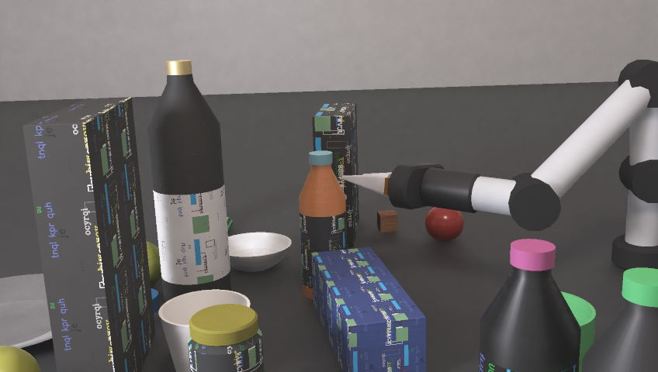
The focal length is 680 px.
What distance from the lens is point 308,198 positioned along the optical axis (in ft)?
2.825

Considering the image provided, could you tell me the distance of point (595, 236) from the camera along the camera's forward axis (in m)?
1.100

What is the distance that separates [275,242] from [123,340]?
1.388ft

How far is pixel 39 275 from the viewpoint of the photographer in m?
0.952

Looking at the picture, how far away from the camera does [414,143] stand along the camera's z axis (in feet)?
6.381

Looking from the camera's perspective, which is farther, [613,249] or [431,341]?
[613,249]

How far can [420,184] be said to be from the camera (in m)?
0.906

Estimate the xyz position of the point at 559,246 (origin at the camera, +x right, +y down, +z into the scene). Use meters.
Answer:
(0.357, 0.093, 1.062)

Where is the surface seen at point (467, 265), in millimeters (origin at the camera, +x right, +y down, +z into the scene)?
(201, 115, 993)

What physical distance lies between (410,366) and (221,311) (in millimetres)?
198

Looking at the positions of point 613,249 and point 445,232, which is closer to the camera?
point 613,249

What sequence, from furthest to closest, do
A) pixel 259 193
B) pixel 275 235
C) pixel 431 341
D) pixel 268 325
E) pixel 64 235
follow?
pixel 259 193, pixel 275 235, pixel 268 325, pixel 431 341, pixel 64 235

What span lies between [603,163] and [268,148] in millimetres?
888

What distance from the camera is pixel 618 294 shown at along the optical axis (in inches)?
34.49

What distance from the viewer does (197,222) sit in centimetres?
83.1

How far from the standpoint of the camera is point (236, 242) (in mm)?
1051

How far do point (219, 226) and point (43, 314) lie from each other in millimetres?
251
